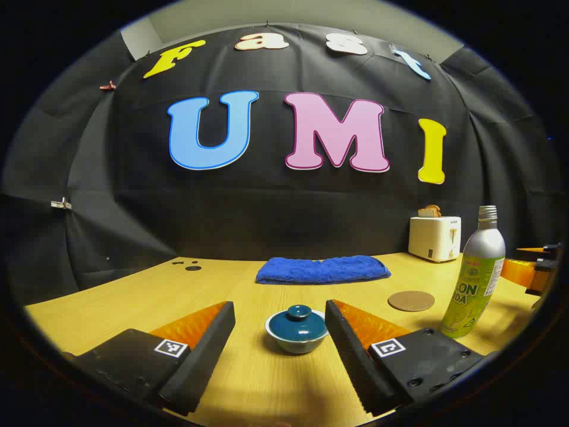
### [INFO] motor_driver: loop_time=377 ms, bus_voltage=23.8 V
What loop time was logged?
The logged loop time was 377 ms.

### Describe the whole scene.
A light wooden table holds a lidded teal and white cup, a folded blue towel, a round brown coaster, a green and silver bottle and a white toaster. Behind it hangs a black cloth with colorful letters reading "Fast UMI". Black and orange gripper fingers are in the foreground, and another orange and black object is at the right edge.

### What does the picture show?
A gripper's two orange and black fingers reach toward a small lidded teal and white cup on a wooden table, with a black cloth backdrop behind.

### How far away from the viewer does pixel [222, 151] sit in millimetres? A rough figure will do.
544

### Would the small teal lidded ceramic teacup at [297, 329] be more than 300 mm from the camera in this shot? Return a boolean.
False

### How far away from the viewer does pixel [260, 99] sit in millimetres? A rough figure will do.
538

